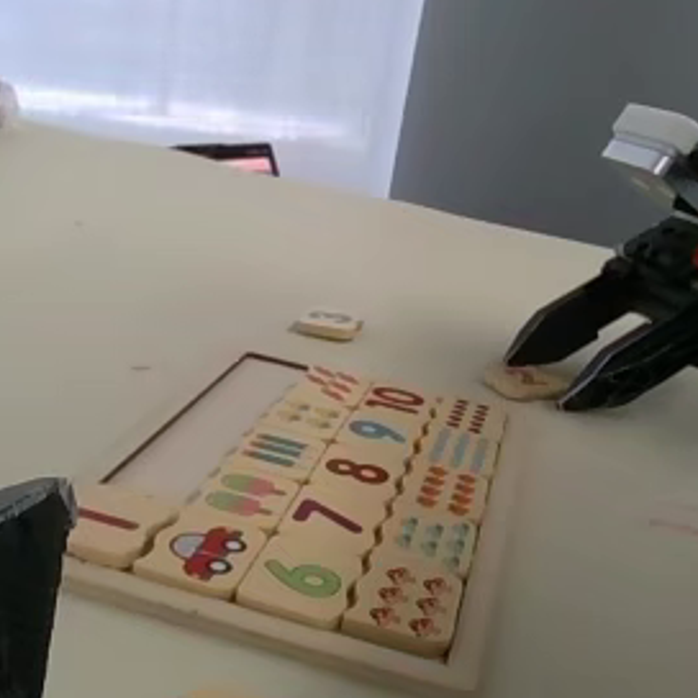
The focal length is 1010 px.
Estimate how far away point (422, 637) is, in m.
0.26
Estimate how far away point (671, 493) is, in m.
0.39
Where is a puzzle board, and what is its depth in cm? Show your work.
Position in the image: (311, 511)
Opposite edges: (86, 477), (501, 550)
Apparent size = sqrt((501 - 86)^2 + (550 - 477)^2) = 421 px
Actual size ≈ 13.2 cm
Depth = focal length * actual size / apparent size = 1010 * 13.2 / 421 = 31.7 cm
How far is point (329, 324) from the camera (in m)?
0.50
